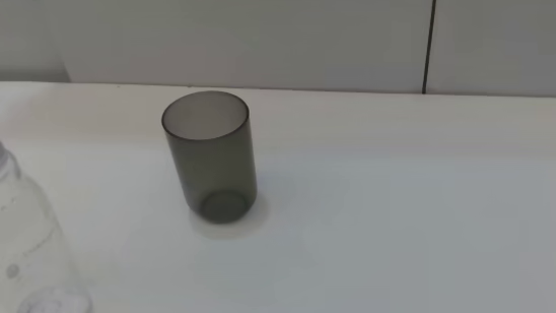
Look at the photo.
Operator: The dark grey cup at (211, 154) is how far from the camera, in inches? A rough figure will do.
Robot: about 18 in
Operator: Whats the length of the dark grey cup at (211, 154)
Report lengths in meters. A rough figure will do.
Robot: about 0.11 m
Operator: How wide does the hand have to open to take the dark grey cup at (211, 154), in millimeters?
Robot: about 62 mm
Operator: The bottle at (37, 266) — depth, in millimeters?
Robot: about 404 mm
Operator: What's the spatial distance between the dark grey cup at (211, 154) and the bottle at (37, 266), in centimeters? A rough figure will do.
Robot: about 14 cm
